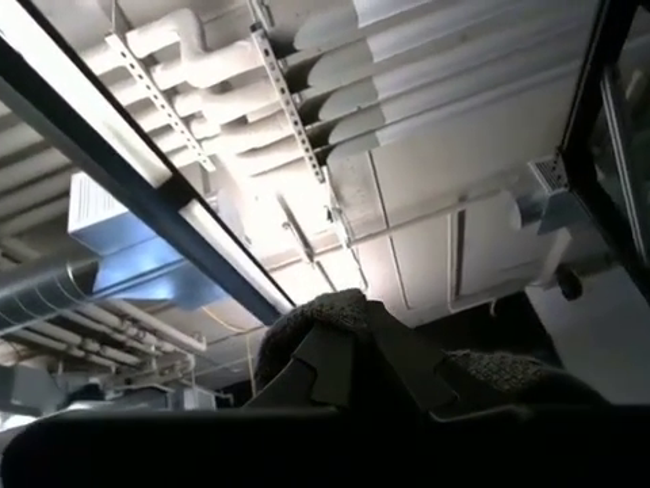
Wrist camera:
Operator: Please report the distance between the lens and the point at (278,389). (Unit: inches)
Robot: 2.5
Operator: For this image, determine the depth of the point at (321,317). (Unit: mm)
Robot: 92
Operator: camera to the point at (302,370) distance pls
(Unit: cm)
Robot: 6.9
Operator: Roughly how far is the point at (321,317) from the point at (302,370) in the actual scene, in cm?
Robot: 2.3
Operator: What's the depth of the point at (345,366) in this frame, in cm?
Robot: 7.1
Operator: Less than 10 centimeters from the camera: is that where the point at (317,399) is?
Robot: Yep.
